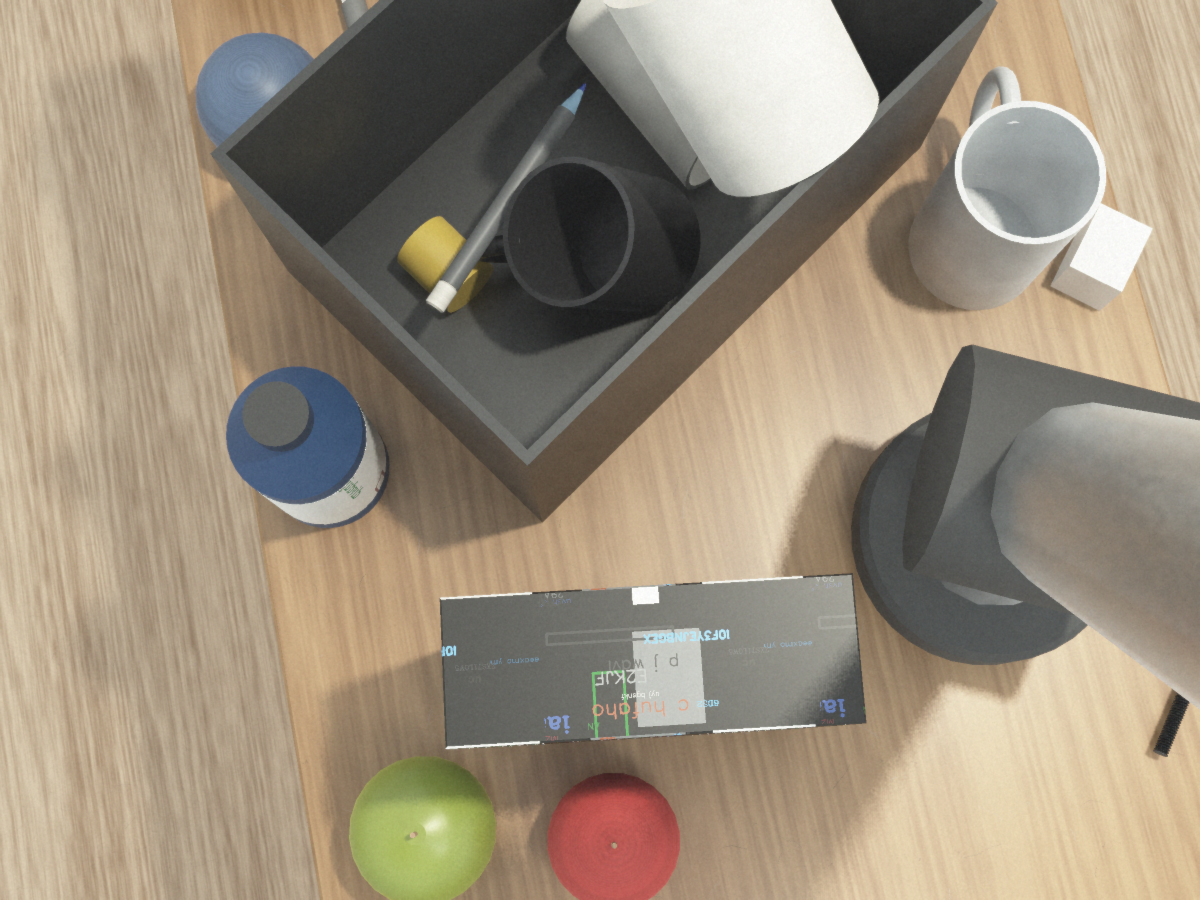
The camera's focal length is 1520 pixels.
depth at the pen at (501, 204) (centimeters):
76.9
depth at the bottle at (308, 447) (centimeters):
70.2
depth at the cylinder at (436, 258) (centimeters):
80.4
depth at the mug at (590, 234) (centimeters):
82.4
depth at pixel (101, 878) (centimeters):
138.0
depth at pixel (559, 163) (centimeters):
74.4
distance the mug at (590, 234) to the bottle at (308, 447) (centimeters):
21.2
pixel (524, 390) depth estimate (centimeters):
82.5
